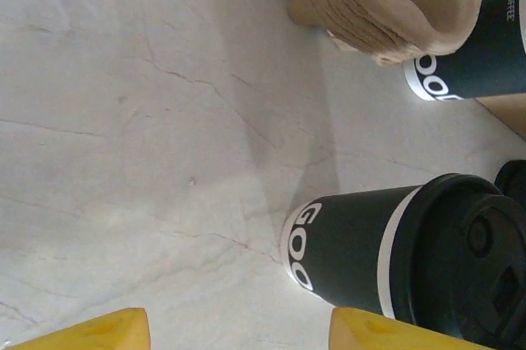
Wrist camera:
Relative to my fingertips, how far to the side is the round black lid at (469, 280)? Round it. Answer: From here, 9 centimeters to the right.
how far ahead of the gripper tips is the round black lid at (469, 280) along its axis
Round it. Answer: 6 centimeters forward.
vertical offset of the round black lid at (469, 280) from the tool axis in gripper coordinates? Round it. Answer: It's 3 centimeters down in the gripper's frame.
